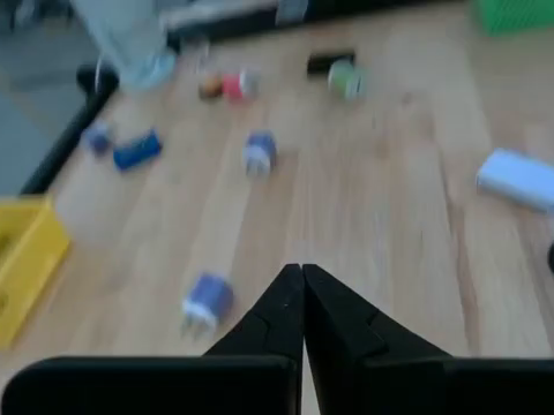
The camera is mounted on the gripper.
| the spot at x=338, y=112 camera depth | 0.442 m |
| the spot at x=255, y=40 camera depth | 0.609 m |
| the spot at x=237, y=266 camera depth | 0.339 m |
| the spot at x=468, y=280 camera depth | 0.280 m |
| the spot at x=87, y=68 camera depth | 0.631 m |
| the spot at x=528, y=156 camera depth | 0.338 m |
